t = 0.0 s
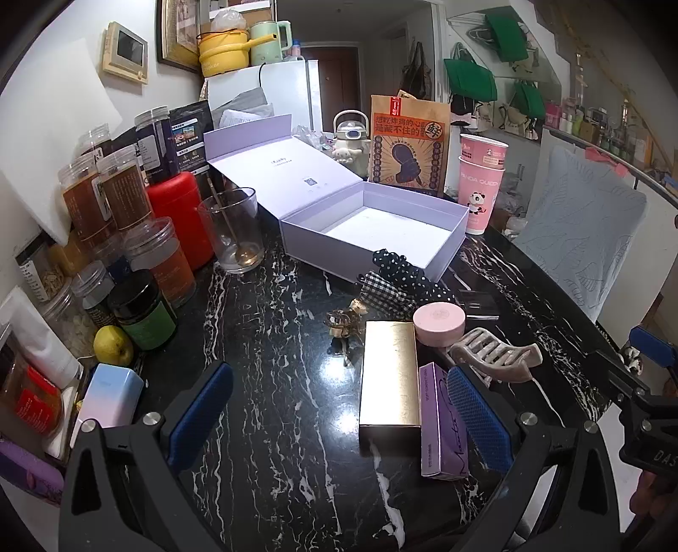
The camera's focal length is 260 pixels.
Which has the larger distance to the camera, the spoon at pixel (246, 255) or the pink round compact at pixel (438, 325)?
The spoon

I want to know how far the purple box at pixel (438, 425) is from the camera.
15 centimeters

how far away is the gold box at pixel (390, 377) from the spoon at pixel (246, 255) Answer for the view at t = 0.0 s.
27 centimeters

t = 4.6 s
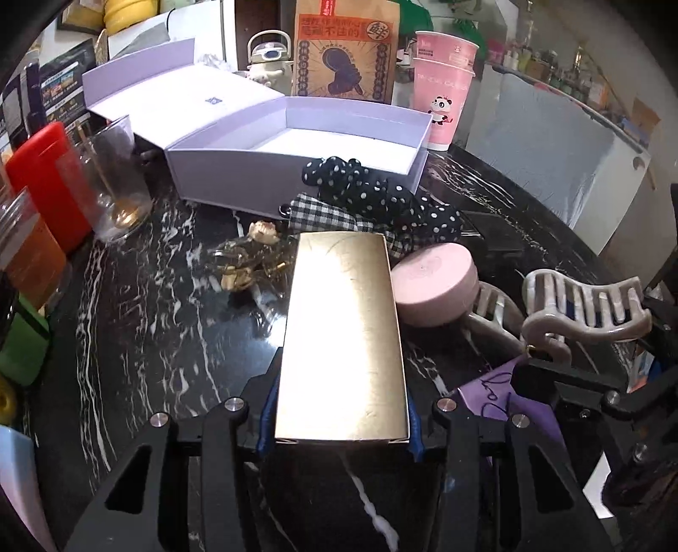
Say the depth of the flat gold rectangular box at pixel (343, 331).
10 centimeters

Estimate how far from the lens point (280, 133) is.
33 centimeters

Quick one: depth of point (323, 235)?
13 centimeters

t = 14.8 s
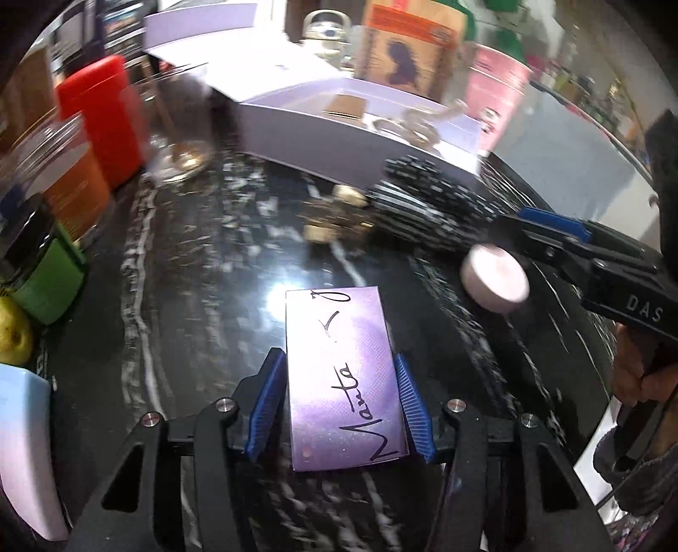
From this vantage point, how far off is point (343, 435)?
9 centimeters

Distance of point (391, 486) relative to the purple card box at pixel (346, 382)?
6 centimeters

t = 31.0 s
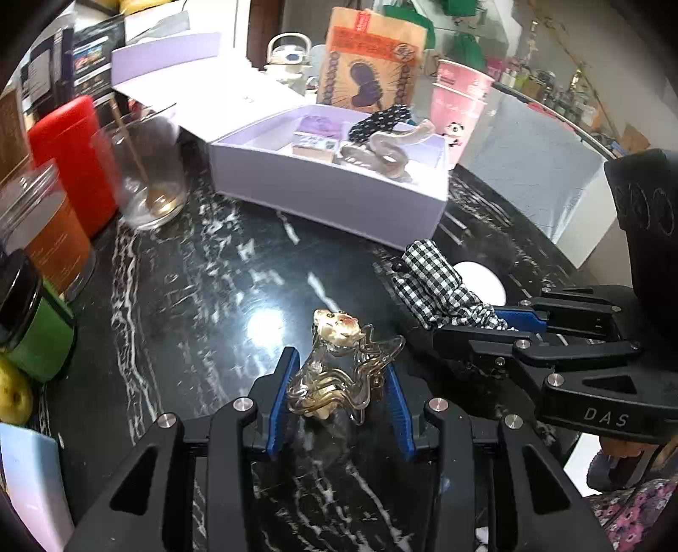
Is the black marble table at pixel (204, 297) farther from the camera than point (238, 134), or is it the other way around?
Point (238, 134)

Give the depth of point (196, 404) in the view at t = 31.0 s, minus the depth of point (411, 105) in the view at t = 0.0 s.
-26 centimeters

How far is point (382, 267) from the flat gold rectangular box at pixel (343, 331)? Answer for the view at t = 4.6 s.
4 centimeters

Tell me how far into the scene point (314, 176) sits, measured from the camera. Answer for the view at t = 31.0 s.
20 centimeters

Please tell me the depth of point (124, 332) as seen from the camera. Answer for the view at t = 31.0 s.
14 centimeters

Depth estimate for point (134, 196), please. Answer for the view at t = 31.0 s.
17 centimeters

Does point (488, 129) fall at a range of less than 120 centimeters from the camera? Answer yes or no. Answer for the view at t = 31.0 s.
Yes

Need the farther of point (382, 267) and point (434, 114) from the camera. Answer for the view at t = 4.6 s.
Point (434, 114)

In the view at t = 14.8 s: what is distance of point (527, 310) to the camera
17 centimeters

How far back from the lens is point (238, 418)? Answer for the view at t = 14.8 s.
7 centimeters

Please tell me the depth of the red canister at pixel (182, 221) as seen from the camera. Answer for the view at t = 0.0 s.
33 centimeters

